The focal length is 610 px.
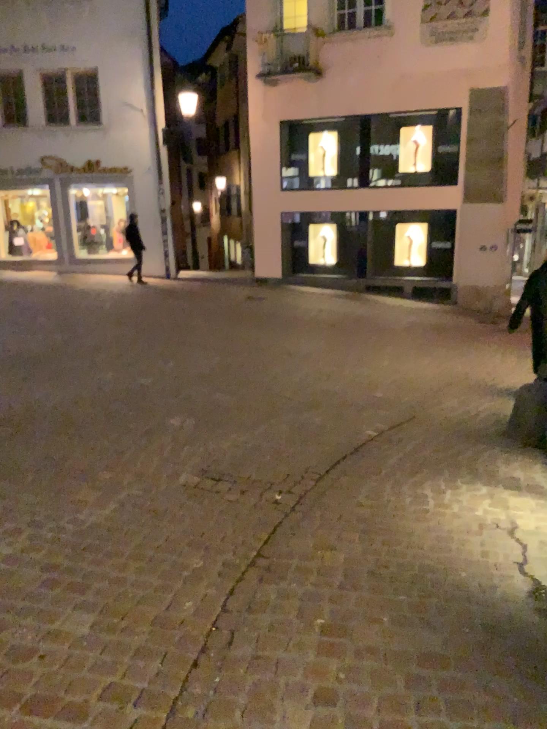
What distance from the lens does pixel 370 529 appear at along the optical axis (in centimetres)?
291

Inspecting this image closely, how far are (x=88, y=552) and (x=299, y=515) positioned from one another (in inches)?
41.1

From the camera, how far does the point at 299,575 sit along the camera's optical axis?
2480 mm

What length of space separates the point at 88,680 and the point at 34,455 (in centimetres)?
208

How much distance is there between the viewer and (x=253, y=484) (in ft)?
11.4

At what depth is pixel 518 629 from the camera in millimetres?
2102

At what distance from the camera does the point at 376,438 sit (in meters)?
4.43

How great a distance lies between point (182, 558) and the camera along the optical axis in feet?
8.50

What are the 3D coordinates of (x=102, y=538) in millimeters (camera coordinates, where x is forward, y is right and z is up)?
(2713, -753, -807)

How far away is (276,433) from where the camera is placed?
4426 millimetres

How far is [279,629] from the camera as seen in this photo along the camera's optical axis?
6.94 feet

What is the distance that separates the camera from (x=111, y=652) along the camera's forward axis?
197 cm

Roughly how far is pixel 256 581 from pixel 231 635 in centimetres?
36

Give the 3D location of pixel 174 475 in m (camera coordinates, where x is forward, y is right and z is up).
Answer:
(3.51, -0.57, -0.68)

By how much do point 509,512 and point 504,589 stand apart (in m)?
0.81

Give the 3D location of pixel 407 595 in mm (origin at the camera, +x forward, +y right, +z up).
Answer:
(2320, 513, -906)

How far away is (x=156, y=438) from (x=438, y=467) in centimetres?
185
